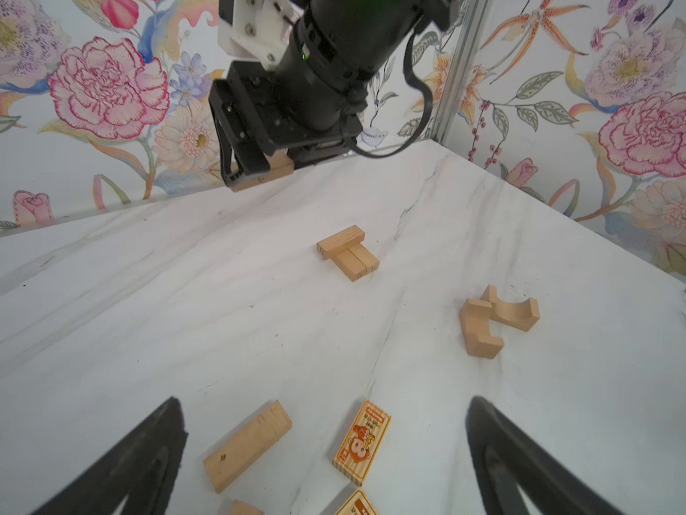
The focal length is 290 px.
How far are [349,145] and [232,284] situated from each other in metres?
0.239

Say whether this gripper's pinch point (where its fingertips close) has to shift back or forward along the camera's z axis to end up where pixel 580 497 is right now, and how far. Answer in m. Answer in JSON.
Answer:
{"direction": "back", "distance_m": 0.033}

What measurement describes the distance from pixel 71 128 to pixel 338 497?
1.898ft

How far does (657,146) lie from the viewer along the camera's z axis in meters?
0.529

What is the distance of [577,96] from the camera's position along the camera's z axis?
1.956ft

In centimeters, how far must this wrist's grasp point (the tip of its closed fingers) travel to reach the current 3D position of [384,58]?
17.9

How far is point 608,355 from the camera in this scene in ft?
1.249

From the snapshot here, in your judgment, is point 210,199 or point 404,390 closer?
point 404,390

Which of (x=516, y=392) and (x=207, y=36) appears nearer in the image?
(x=516, y=392)

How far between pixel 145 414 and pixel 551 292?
533mm

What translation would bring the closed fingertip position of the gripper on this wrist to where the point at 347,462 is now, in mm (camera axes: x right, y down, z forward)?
(9, 115, 158)

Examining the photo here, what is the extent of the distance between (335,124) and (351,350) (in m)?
0.230

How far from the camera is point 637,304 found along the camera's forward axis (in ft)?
1.472

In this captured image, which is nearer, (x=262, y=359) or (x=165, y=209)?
(x=262, y=359)

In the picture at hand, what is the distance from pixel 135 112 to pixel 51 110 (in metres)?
0.105

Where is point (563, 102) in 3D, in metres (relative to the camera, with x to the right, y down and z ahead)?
(0.453, -0.299, 0.617)

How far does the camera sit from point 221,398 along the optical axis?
28.8 cm

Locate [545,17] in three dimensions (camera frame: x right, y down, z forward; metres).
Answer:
(0.407, -0.453, 0.597)

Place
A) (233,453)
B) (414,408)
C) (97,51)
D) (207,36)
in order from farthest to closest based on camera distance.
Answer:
(207,36) → (97,51) → (414,408) → (233,453)

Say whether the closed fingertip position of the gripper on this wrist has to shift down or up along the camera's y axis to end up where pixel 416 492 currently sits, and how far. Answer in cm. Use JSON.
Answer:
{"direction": "down", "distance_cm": 14.0}

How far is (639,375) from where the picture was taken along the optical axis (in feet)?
1.203

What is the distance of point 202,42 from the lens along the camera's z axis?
0.449m

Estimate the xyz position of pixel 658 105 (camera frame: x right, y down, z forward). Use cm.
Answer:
(52.8, -23.9, 51.2)

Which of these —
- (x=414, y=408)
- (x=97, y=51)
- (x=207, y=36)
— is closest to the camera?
(x=414, y=408)

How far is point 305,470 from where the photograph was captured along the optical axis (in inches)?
10.15

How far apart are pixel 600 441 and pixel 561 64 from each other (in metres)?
0.637

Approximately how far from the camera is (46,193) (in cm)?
43.6
